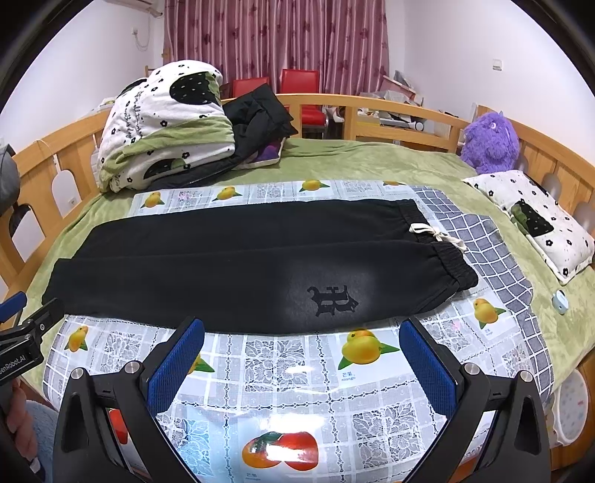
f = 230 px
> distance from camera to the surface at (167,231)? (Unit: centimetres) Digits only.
47.0
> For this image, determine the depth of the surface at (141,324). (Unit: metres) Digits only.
0.293
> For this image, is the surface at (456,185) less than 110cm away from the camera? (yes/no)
Yes
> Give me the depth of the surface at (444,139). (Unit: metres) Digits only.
1.019
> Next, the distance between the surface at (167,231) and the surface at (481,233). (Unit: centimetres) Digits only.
76.4
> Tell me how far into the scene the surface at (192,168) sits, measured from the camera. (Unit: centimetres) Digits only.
64.9
